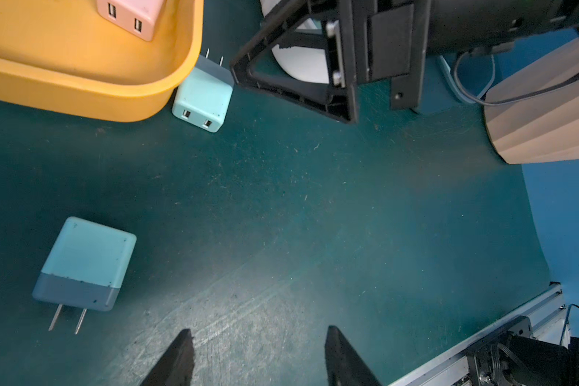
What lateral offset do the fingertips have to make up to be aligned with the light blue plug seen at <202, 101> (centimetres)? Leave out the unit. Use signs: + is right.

-4.4

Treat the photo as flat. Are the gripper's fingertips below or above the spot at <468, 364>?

above

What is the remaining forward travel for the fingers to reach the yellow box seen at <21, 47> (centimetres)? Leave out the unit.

12.0

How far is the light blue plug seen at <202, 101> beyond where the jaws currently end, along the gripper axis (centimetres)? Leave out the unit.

13.2

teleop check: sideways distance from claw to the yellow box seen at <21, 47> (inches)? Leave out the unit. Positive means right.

-6.1

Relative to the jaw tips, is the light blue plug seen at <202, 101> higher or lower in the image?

higher

